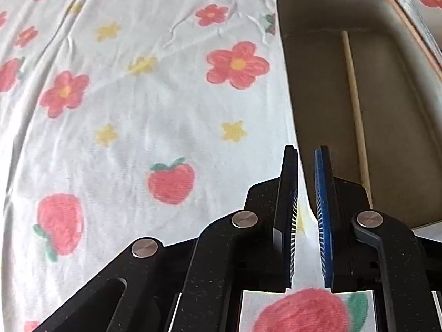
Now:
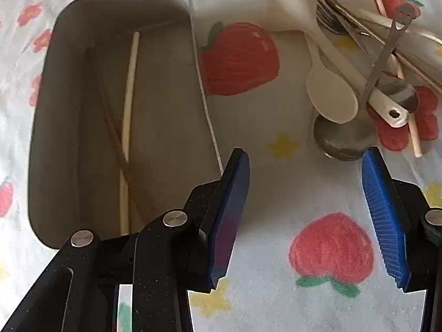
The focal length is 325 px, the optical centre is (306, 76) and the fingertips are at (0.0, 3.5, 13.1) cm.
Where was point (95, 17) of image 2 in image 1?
[302, 8]
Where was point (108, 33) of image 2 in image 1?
[303, 26]
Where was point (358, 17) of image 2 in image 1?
out of view
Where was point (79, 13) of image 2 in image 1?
[292, 1]
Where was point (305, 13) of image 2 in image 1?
out of view
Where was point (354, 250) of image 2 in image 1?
out of view
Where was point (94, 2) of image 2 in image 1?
out of view
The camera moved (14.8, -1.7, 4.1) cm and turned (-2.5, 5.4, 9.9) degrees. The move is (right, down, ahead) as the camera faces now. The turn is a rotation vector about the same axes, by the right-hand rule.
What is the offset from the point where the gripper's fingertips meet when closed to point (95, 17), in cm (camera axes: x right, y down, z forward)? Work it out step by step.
Match in image 1: (302, 8)
Lens distortion: too large to triangulate
Estimated depth ≈ 24.1 cm
Right of the camera ≈ -18.8 cm
Down from the camera ≈ -5.2 cm
Offset = (right, down, depth) - fingertips = (-18.8, -5.2, 24.1) - (0.0, 3.5, 13.1) = (-18.8, -8.7, 11.0) cm
Between the fingers? no
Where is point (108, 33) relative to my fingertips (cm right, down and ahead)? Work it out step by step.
Match in image 1: (303, 26)
Lens distortion: too large to triangulate
Estimated depth ≈ 26.0 cm
Right of the camera ≈ -18.5 cm
Down from the camera ≈ -4.0 cm
Offset = (right, down, depth) - fingertips = (-18.5, -4.0, 26.0) - (0.0, 3.5, 13.1) = (-18.5, -7.5, 12.9) cm
Between the fingers? no
